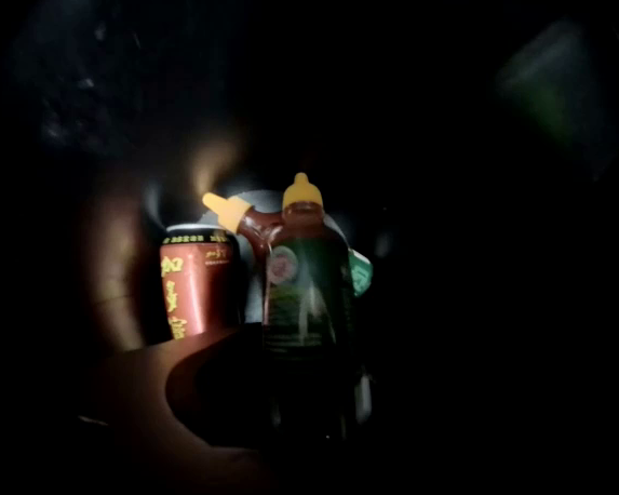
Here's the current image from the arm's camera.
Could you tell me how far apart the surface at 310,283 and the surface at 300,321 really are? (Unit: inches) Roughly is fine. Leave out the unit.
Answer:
1
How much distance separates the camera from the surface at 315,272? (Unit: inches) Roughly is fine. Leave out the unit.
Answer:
4
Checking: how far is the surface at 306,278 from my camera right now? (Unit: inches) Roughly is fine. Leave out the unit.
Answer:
4
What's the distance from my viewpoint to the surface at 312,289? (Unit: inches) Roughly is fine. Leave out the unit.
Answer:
4
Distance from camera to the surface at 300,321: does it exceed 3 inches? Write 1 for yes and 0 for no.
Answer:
1
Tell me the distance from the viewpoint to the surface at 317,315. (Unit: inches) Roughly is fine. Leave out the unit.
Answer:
4
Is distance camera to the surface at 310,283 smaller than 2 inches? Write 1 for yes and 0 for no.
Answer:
0
